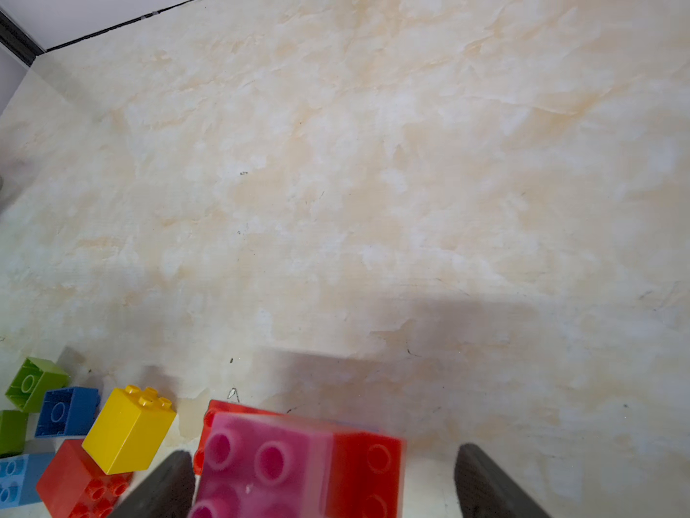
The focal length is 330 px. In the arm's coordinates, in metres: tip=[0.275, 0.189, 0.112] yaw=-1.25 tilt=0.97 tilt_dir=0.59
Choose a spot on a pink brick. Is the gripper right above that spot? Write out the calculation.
Pink brick: pixel (259, 486)
Where the gripper would land: (326, 467)
Gap right in the picture ≈ -0.012 m
Gap up in the picture ≈ -0.003 m
Picture right, in the arm's axes = (cos(yaw), sin(yaw)) = (cos(-1.25), sin(-1.25)) = (0.315, -0.949)
Picture up, in the arm's axes = (-sin(yaw), cos(yaw)) = (0.949, 0.315)
Move = gap right * picture right + gap up * picture up = -0.012 * (0.315, -0.949) + (-0.003) * (0.949, 0.315) = (-0.007, 0.010) m
New position = tip + move = (0.275, 0.189) + (-0.007, 0.010) = (0.268, 0.199) m
Length of the move = sqrt((-0.007)^2 + 0.010^2) = 0.012 m
Lined up (within 0.02 m)? 0.012 < 0.02, so yes
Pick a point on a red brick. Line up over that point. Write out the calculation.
Red brick: pixel (369, 486)
Where the gripper would land: (326, 467)
Gap right in the picture ≈ 0.002 m
Gap up in the picture ≈ -0.007 m
Picture right, in the arm's axes = (cos(yaw), sin(yaw)) = (cos(-1.25), sin(-1.25)) = (0.315, -0.949)
Picture up, in the arm's axes = (-sin(yaw), cos(yaw)) = (0.949, 0.315)
Move = gap right * picture right + gap up * picture up = 0.002 * (0.315, -0.949) + (-0.007) * (0.949, 0.315) = (-0.006, -0.004) m
New position = tip + move = (0.275, 0.189) + (-0.006, -0.004) = (0.269, 0.185) m
Length of the move = sqrt((-0.006)^2 + (-0.004)^2) = 0.007 m
Lined up before the move (within 0.02 m)? 0.007 < 0.02, so yes
